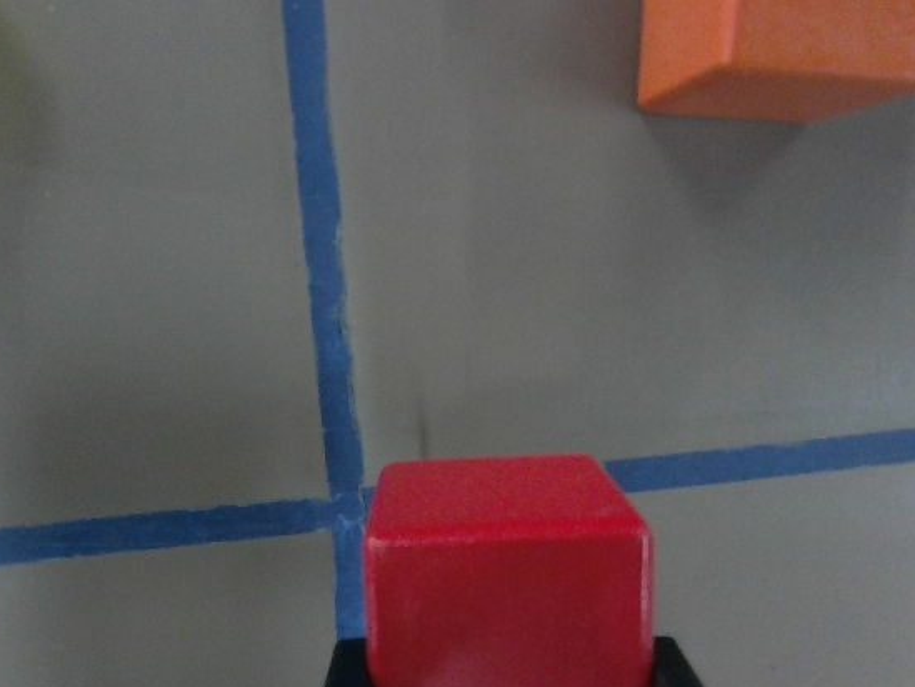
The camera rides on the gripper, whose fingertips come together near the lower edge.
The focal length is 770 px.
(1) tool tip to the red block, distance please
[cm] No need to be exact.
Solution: around 4cm
